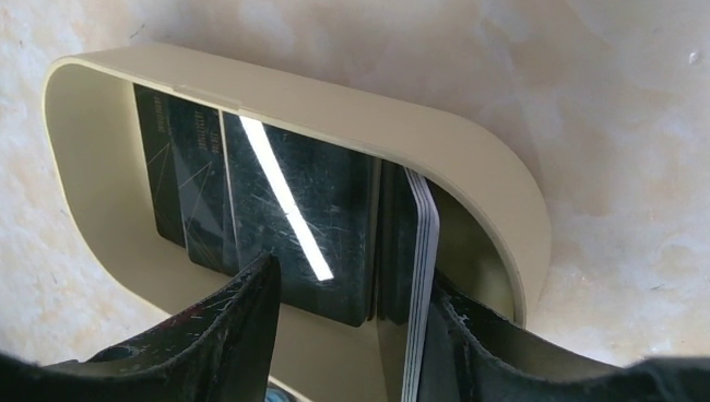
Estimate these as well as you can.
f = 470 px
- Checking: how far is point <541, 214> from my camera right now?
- 13.0 centimeters
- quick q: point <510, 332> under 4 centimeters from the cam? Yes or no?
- no
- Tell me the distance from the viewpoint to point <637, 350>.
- 14.0 centimeters
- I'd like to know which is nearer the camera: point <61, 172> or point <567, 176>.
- point <567, 176>
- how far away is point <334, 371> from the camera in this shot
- 16.7 centimeters
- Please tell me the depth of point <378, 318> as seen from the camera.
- 17.7 centimeters
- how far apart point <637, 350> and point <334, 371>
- 9.6 centimeters
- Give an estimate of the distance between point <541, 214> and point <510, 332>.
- 5.4 centimeters
